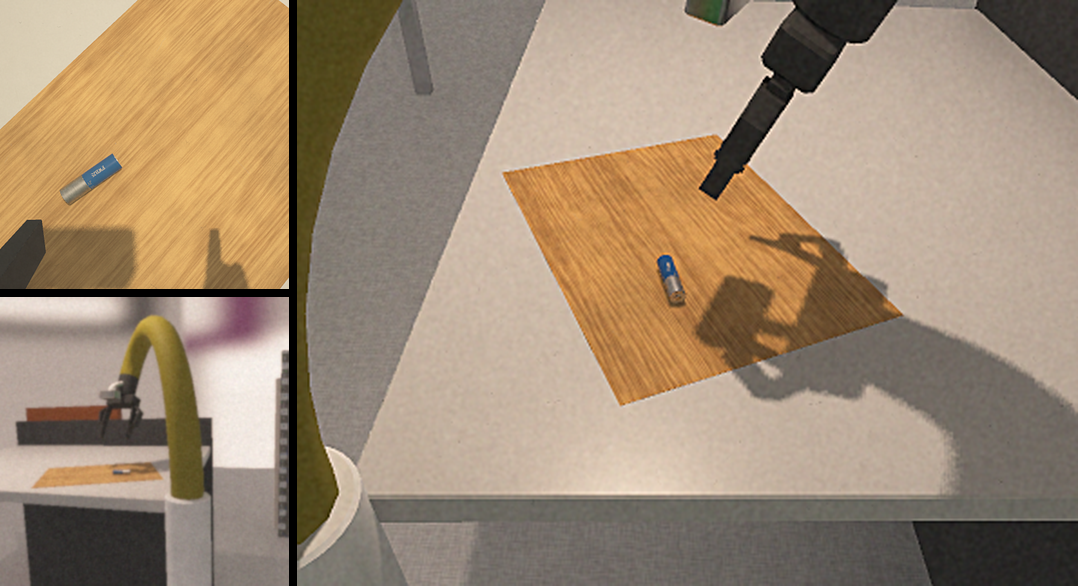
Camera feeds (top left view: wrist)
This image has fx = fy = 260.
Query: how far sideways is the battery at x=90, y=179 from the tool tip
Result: 5.2 centimeters to the left
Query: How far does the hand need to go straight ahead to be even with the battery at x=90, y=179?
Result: around 9.0 centimeters
